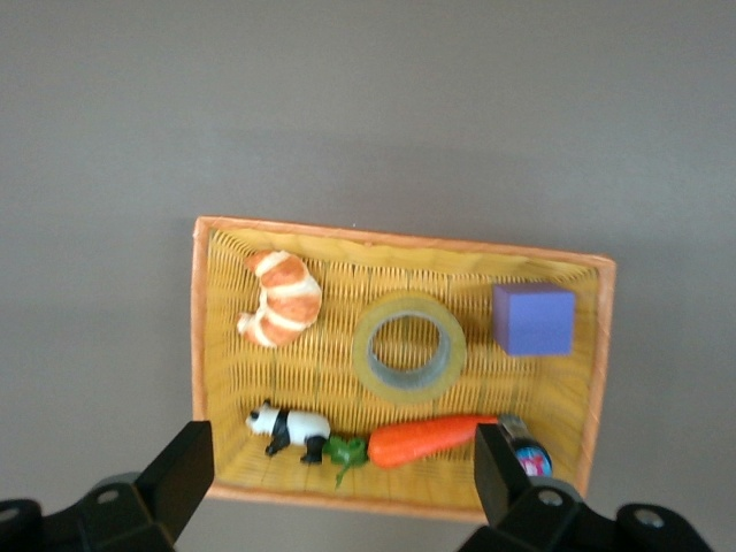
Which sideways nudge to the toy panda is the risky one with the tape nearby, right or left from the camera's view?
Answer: right
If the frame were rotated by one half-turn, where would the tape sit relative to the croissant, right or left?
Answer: left
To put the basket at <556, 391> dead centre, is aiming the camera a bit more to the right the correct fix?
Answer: yes
